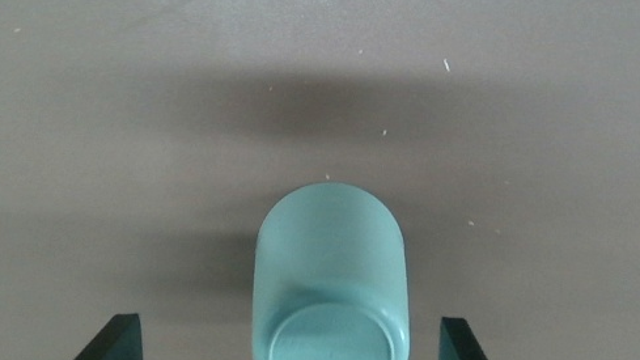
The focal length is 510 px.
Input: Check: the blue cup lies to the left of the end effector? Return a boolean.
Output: false
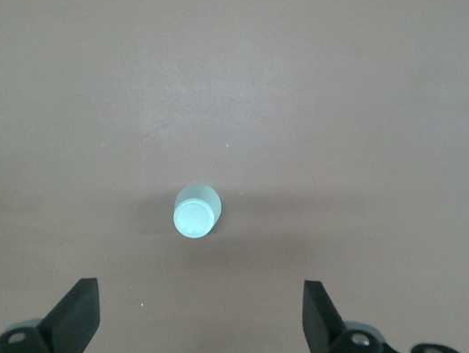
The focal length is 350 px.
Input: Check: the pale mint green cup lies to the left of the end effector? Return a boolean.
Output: true
